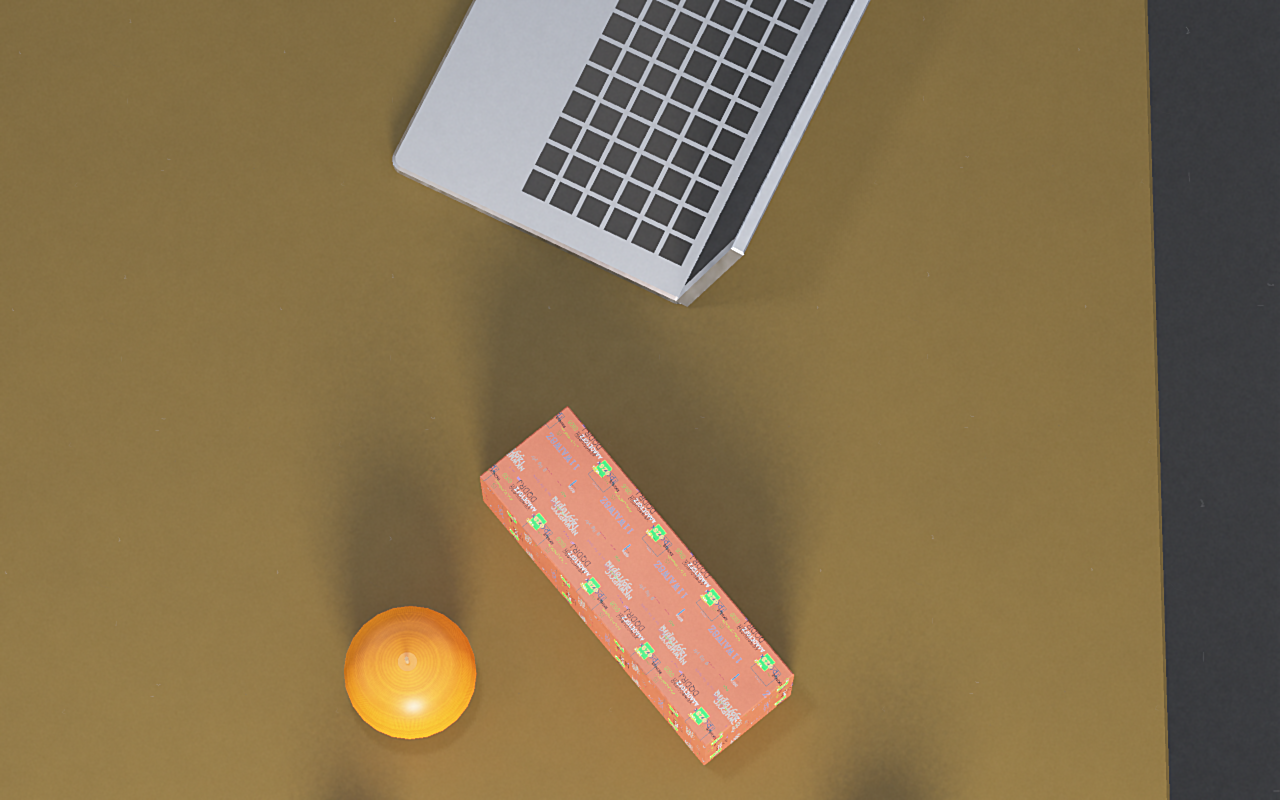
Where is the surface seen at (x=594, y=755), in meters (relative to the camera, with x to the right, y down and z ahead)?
(-0.028, 0.217, 2.993)

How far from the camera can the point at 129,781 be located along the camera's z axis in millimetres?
2990

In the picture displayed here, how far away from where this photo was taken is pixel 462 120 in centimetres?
307.2

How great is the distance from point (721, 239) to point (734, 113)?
0.482 ft

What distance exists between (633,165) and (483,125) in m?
0.098

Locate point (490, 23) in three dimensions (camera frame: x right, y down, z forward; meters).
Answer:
(-0.094, -0.237, 3.087)

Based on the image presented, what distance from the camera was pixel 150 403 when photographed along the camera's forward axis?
119.82 inches

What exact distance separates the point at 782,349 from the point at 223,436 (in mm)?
352

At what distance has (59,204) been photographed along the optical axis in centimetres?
307.2

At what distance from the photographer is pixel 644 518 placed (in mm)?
2951

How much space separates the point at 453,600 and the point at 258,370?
0.190 m

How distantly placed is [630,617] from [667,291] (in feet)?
0.746

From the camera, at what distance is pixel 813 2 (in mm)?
3089

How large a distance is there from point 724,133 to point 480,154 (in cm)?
15.3

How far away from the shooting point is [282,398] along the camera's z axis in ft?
9.987

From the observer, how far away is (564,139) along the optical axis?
306.8 centimetres

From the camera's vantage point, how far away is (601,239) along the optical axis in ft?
10.022

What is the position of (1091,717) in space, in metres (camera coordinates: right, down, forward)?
(0.276, 0.194, 2.998)
